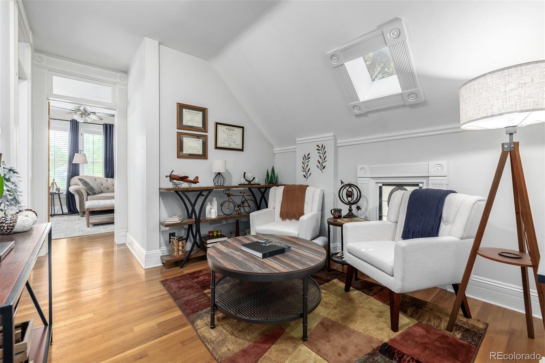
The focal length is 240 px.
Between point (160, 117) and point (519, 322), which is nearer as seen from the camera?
point (519, 322)

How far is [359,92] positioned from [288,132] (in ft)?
4.33

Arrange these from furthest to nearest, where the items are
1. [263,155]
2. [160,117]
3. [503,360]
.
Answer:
[263,155]
[160,117]
[503,360]

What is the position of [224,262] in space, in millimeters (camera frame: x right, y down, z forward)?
(-324, 544, 1620)

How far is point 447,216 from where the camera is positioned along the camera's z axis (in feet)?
6.16

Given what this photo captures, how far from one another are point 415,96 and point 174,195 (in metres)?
2.88

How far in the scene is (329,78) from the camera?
2604mm

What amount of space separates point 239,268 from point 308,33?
222 cm

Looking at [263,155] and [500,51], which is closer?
[500,51]

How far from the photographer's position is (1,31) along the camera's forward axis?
164 centimetres

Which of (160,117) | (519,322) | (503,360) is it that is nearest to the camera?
(503,360)

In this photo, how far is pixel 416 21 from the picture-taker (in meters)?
1.83

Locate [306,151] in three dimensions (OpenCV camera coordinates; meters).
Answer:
(0.50, -0.44, 3.53)

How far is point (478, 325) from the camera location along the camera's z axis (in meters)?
1.65

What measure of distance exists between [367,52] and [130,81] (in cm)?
324

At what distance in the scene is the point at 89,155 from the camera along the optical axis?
6910 millimetres

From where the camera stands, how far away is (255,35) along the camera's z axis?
8.80ft

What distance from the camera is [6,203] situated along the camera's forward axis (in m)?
1.17

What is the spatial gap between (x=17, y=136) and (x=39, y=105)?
138 centimetres

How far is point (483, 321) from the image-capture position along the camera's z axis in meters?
1.71

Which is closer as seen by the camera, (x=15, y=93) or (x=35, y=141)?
(x=15, y=93)

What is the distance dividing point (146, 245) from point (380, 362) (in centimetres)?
253

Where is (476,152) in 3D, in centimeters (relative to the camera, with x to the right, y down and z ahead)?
(176, -25, 208)
